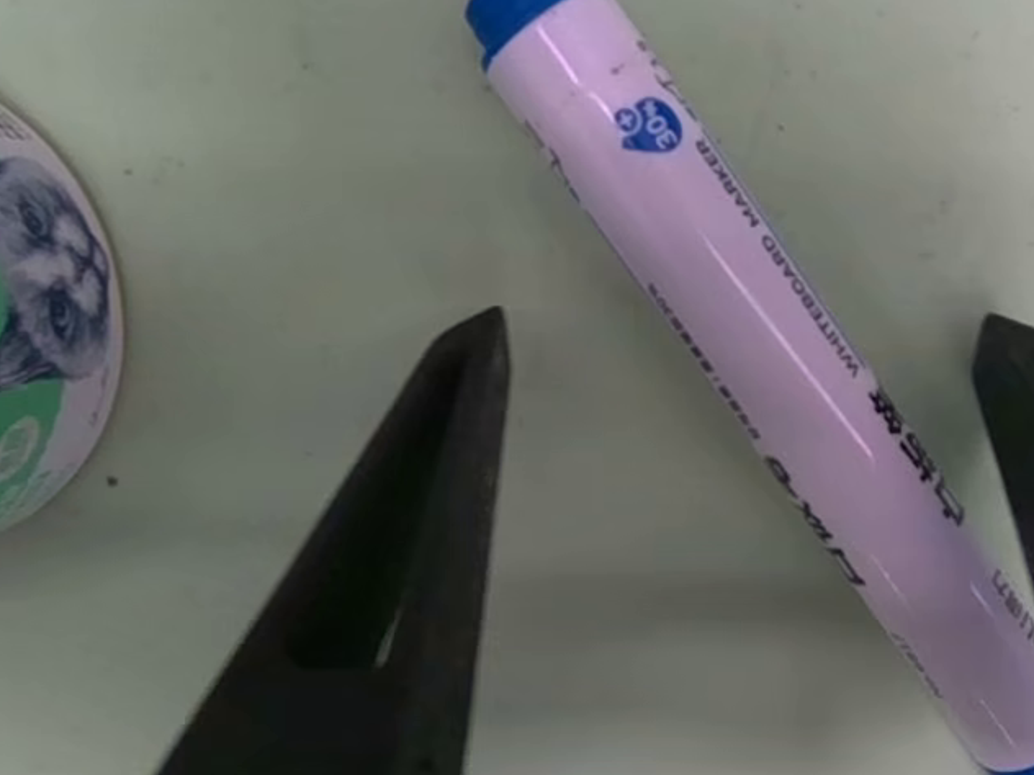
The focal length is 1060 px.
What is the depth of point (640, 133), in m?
0.11
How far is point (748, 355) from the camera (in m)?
0.12
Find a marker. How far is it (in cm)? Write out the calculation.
Pixel: (787, 389)
Endpoints: (774, 475), (885, 397)
Size in pixels = sqrt((885 - 774)^2 + (475 - 397)^2) = 136 px
Real size ≈ 1.5 cm
Distance = focal length * real size / size in pixels = 1060 * 1.5 / 136 = 11.7 cm
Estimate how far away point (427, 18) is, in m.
0.13
